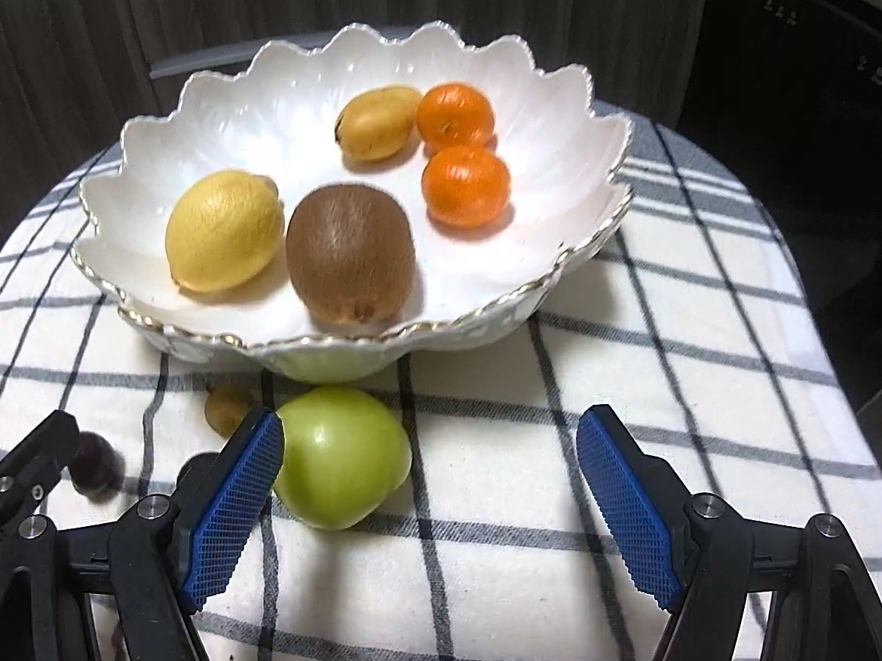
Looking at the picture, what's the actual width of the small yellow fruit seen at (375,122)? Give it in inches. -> 1.8
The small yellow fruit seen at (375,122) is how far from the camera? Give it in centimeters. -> 26.5
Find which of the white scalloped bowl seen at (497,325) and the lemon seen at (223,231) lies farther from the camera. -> lemon
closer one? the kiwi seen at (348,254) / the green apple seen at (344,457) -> green apple
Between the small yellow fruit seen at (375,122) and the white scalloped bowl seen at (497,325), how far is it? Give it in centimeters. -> 17.2
